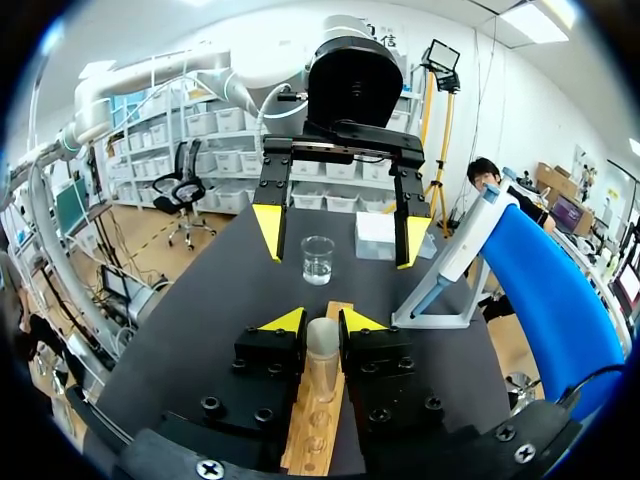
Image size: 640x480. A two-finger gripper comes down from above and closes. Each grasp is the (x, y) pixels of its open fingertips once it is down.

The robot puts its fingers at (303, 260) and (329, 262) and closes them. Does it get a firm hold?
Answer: No

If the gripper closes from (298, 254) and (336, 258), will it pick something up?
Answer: Yes

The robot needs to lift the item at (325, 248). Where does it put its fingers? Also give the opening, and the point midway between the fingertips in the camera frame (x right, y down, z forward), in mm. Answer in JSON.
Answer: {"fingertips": [[296, 256], [338, 257]], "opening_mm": 83, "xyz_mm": [-14, 47, 420]}

